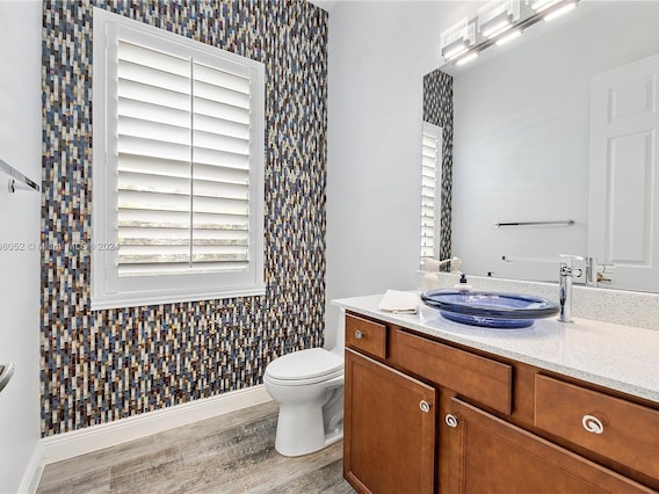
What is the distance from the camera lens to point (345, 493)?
1.60m

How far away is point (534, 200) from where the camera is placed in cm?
144

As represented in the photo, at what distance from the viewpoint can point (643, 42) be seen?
44.3 inches

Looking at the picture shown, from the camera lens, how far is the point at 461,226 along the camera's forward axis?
1743 millimetres

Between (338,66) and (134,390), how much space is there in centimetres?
266

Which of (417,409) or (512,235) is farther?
(512,235)

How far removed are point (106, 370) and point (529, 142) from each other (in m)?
2.54

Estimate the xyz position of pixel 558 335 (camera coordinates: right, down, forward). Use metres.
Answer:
(0.73, 0.28, 1.04)

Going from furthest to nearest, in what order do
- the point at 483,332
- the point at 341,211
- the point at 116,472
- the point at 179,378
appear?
the point at 341,211, the point at 179,378, the point at 116,472, the point at 483,332

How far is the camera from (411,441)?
1226 mm

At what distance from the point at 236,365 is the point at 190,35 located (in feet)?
7.31

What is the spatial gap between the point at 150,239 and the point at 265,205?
2.56ft

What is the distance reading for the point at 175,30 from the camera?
85.9 inches

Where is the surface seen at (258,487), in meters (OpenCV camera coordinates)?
(-0.34, 1.16, 1.64)

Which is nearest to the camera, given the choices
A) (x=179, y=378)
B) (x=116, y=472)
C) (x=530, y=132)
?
(x=530, y=132)

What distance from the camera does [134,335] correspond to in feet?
6.85

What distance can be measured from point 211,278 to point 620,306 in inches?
85.6

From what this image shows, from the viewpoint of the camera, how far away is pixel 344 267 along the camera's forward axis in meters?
2.60

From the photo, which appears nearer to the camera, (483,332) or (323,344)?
(483,332)

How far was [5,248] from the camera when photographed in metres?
1.34

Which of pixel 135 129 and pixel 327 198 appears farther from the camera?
pixel 327 198

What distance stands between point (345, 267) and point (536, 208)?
143cm

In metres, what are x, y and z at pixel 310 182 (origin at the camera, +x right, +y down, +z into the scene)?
(-0.15, -0.52, 2.72)
